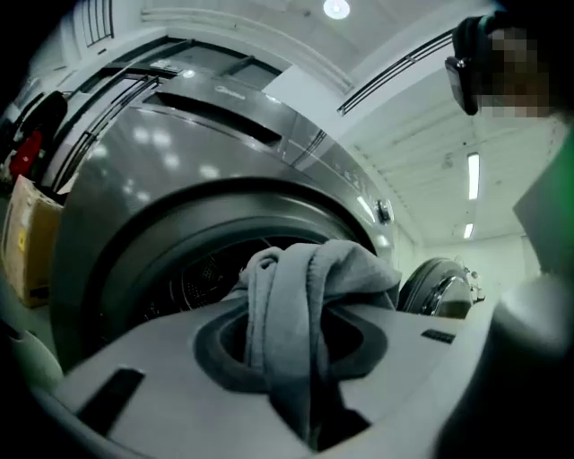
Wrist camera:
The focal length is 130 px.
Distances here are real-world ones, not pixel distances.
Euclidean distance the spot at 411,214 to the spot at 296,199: 182 in.
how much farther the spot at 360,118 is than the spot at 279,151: 43 in.
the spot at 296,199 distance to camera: 6 in.
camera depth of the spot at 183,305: 16 in.
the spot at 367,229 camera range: 8 in.
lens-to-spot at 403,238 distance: 128 in.
